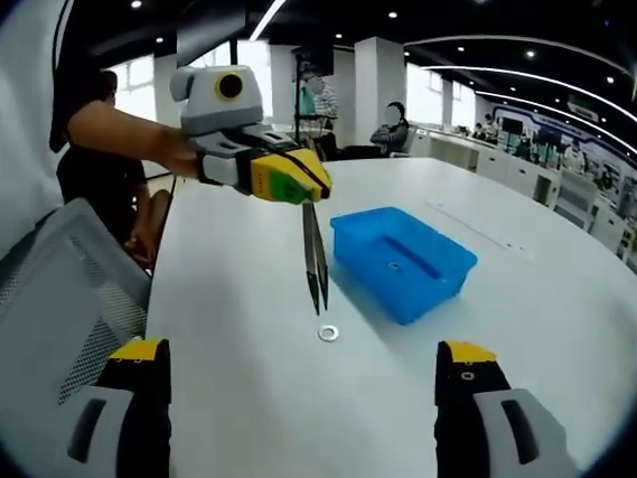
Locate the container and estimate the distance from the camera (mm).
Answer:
(402, 256), 327 mm

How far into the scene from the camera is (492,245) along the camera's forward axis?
35.6 centimetres

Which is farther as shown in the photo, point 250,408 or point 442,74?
point 442,74

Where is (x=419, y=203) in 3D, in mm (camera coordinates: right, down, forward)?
(238, -84, 518)

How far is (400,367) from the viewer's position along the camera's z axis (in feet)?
0.59

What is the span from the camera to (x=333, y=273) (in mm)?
298

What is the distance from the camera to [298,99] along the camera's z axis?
67.09 inches

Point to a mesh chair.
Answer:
[36, 299]

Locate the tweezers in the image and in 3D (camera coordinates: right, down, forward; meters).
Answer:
(316, 256), at (-0.002, 0.013, 0.167)

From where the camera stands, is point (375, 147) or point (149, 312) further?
point (375, 147)

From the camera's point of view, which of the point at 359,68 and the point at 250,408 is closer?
the point at 250,408

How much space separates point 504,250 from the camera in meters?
0.34

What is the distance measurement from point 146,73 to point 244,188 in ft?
15.74

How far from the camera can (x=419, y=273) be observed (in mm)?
293

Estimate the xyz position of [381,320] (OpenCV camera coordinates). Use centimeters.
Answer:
(6.6, 8.5, 23.1)

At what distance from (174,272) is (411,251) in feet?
1.13

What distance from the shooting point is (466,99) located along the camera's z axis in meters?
4.81

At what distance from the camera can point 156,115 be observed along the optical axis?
9.982 ft

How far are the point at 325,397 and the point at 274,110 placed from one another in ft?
14.93

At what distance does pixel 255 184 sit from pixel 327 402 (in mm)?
172

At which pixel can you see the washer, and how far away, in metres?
[329,331], 0.219 metres
